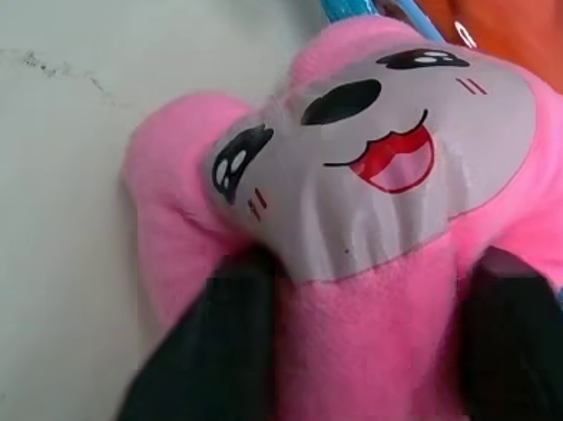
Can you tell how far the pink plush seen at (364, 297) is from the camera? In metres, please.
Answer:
0.073 m
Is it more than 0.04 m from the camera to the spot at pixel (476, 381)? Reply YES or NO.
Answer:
YES
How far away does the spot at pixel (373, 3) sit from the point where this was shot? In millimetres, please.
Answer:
150 mm
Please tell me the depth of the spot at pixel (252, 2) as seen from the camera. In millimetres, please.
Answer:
195 mm
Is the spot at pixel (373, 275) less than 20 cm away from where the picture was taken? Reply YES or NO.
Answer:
YES
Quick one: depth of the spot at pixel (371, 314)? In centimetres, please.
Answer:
7.4 cm
